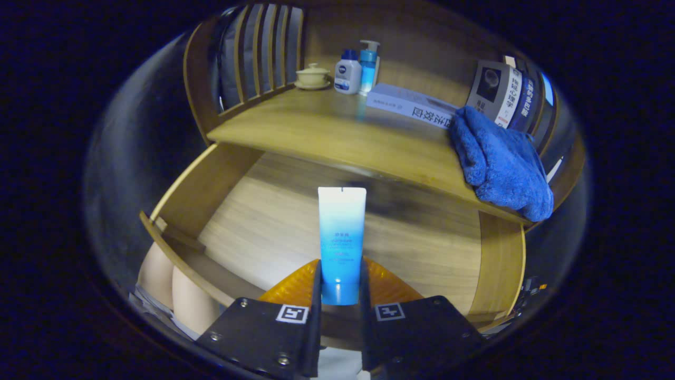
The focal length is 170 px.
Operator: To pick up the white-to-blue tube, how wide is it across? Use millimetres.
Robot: 32 mm
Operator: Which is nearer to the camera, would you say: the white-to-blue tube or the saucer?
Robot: The white-to-blue tube
